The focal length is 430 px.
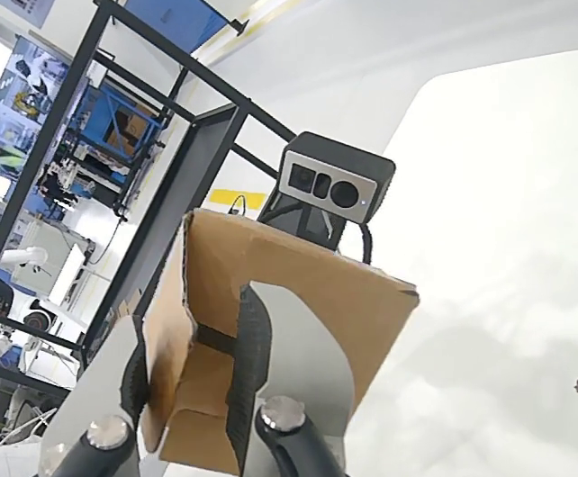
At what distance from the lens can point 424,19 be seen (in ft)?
6.899

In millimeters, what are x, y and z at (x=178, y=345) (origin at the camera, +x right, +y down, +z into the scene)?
(-28, 29, 108)

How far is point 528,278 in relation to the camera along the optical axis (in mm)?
490

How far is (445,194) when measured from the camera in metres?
0.629

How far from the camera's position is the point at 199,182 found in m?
0.987

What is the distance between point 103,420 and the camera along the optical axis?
3.08 inches

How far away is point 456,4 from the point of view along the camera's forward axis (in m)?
1.976

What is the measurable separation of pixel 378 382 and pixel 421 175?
305 mm

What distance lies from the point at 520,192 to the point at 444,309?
0.513ft

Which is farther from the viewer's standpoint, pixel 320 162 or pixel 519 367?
pixel 519 367

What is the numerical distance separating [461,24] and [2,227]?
71.39 inches

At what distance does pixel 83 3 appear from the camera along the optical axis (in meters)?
3.688

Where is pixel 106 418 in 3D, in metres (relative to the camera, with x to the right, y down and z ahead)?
(-0.036, 0.036, 0.079)

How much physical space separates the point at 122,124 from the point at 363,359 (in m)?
4.264

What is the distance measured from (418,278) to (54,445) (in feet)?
1.831

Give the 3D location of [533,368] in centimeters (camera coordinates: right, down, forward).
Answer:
(22.7, 12.6, 43.9)

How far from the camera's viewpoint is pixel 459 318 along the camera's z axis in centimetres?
52.4

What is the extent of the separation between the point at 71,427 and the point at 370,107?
2113 millimetres

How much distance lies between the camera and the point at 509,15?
1.725m
